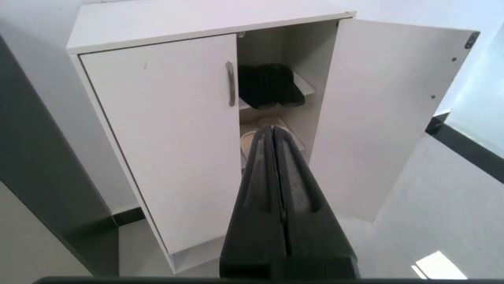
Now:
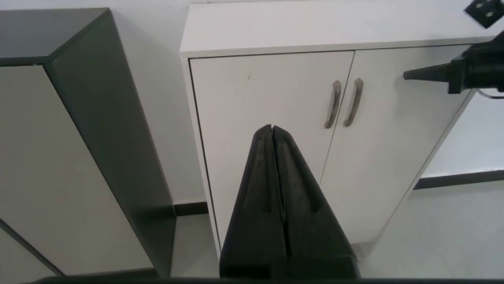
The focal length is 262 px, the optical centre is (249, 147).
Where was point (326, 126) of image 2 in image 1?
[230, 104]
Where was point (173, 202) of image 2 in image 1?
[111, 212]
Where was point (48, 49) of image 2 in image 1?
out of view
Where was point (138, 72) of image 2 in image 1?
[40, 82]
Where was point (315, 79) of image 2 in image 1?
[208, 62]
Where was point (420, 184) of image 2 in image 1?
hidden
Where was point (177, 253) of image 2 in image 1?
[124, 263]
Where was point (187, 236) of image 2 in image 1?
[133, 244]
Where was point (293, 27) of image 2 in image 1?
[182, 18]
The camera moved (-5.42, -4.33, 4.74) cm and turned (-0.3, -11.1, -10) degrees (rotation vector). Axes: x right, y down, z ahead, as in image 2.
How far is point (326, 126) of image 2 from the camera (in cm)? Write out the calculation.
In image 1: (230, 104)
Lens distortion: small
Corrected for the turn = (230, 104) rotated by (0.3, 11.1, 10) degrees = (289, 104)
Parallax in x = 289 - 326 = -37 px
Pixels from centre = 289 - 249 = 40 px
Depth = (focal length · move right - pixels from centre · move ahead) / parallax = (262 · (-5.42) - 40 · 4.74) / (-37) = (-1420.04 - 189.6) / (-37) = -1609.64 / (-37) = 43.5 cm
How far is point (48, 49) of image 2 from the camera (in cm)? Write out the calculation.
In image 1: out of view, so can't triangulate
Estimated depth ≈ 33.7 cm
